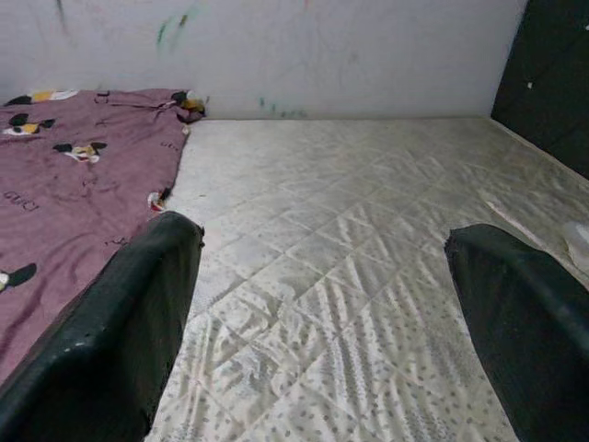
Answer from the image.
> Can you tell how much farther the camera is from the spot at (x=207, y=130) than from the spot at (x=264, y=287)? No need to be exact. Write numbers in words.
Fifty-seven centimetres.
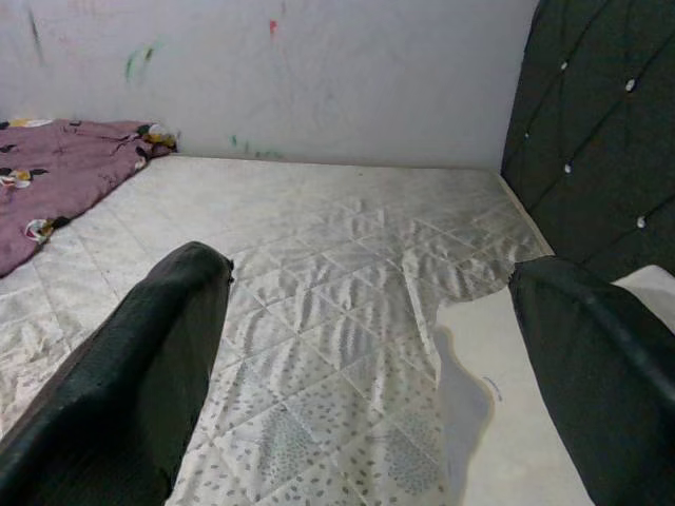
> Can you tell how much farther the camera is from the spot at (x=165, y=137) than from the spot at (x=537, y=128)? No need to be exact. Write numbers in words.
Thirty-four centimetres.
